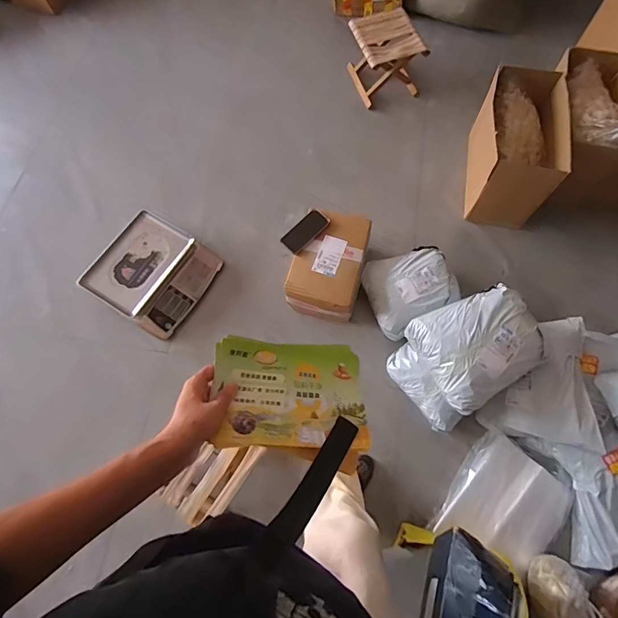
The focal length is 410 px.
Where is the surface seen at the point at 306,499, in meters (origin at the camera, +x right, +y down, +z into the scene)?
(0.000, 0.208, 0.491)

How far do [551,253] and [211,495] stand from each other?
56.63 inches

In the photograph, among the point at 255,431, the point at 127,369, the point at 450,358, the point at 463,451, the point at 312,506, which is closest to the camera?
the point at 312,506

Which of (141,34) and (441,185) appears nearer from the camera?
(441,185)

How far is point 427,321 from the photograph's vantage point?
1098mm

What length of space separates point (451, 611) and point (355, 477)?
17.85 inches

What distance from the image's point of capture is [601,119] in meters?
1.133

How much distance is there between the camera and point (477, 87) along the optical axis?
5.111ft

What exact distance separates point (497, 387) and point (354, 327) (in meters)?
0.479

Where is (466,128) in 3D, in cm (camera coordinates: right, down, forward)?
(64.9, -74.2, 155.9)

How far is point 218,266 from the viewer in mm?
1448

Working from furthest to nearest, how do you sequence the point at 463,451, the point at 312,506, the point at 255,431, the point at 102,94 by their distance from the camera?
the point at 102,94
the point at 463,451
the point at 255,431
the point at 312,506

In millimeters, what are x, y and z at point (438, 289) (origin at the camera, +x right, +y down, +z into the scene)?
(401, -68, 1229)

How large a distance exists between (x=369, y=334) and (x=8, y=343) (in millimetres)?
1185

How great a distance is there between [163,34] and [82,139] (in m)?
0.595

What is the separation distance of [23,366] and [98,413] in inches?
11.50

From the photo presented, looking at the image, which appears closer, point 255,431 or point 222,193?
point 255,431

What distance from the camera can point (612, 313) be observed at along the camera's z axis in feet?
4.861

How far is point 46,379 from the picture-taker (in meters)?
1.463

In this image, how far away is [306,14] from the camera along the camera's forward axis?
6.502 ft

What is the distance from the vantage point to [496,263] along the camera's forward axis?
4.483ft

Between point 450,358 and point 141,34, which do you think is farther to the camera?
point 141,34

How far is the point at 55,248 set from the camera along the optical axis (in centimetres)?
149.7
